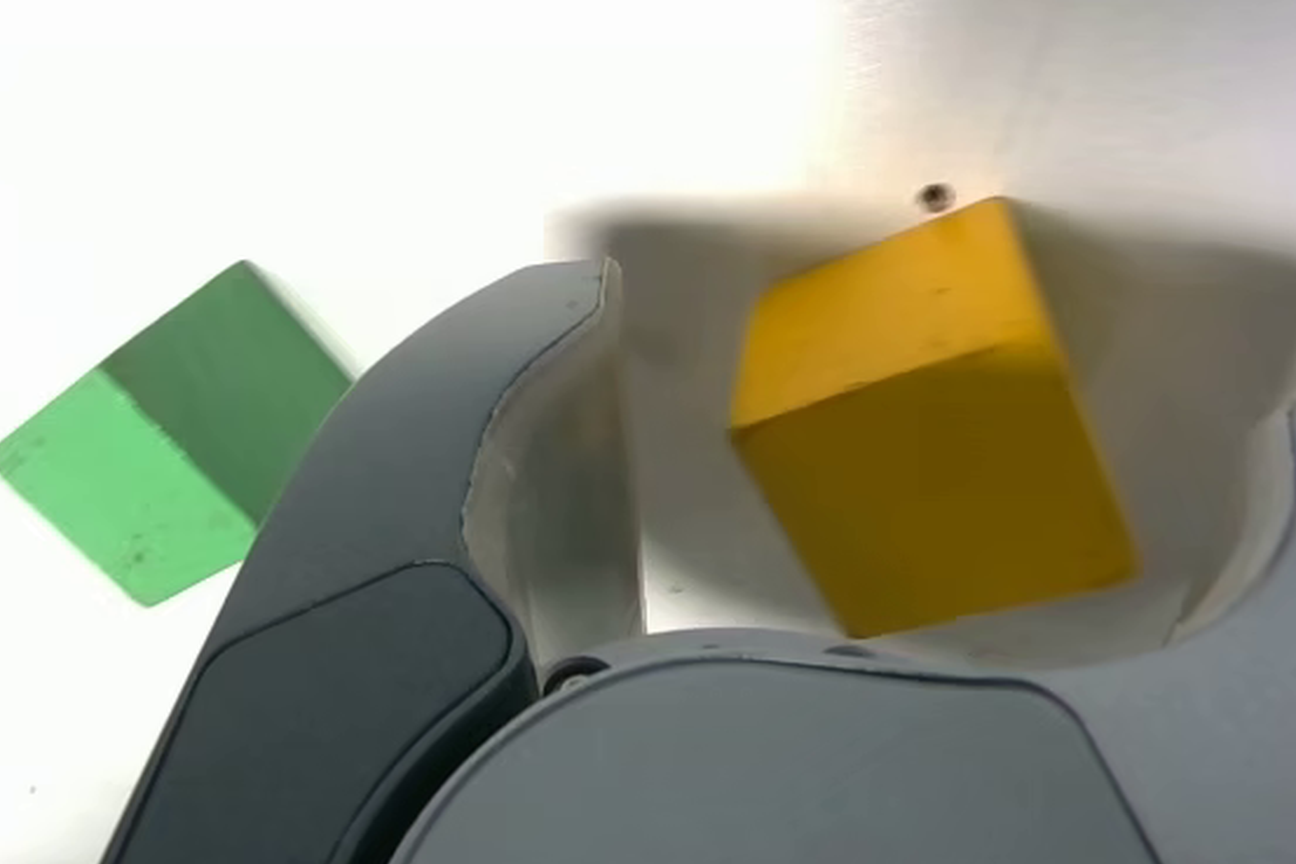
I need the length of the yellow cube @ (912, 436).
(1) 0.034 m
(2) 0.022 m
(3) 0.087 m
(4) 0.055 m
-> (4)
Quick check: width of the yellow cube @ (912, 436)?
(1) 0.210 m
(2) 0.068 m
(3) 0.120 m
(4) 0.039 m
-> (4)
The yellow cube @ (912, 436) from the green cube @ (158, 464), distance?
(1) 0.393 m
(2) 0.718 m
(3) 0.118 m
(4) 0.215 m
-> (3)
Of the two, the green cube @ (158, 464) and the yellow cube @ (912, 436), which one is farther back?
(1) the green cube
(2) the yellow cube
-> (1)
